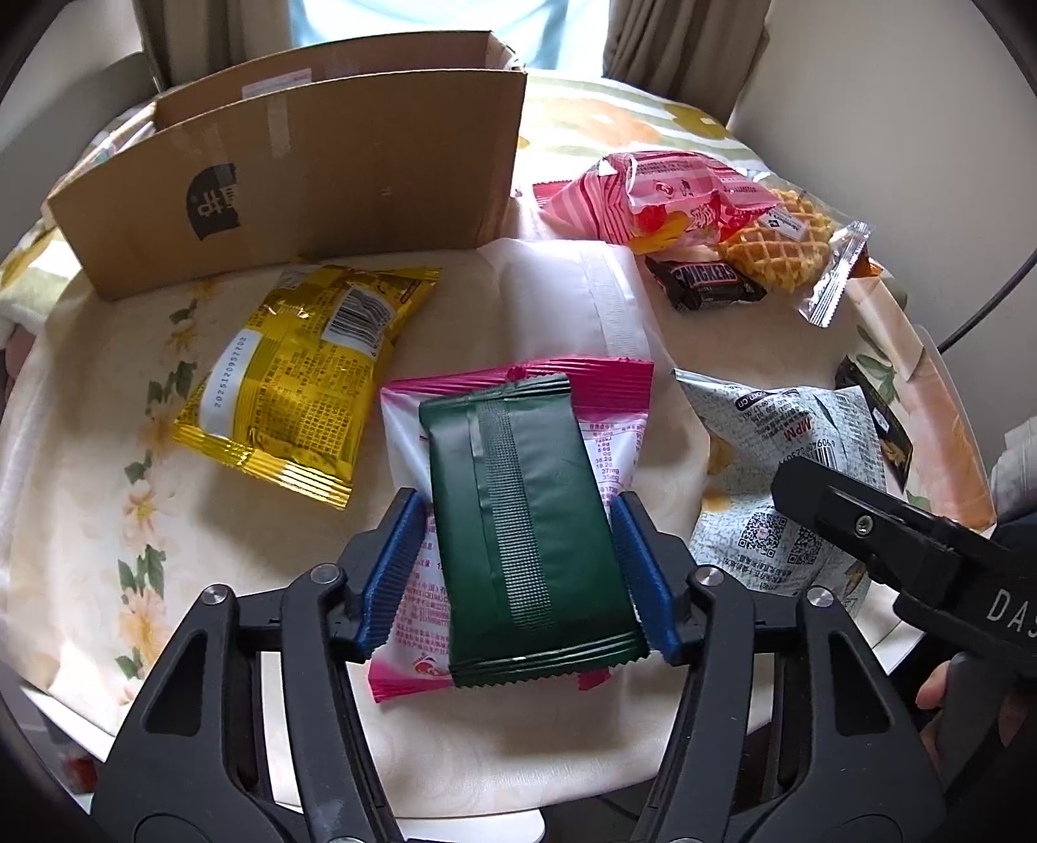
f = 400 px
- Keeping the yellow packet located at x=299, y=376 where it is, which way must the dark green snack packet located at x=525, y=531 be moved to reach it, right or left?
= left
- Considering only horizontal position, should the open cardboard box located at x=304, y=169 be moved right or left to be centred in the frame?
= right
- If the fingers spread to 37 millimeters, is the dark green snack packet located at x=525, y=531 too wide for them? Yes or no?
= yes
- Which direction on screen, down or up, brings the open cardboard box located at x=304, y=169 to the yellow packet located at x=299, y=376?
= down
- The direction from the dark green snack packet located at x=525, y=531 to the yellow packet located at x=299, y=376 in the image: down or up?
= up
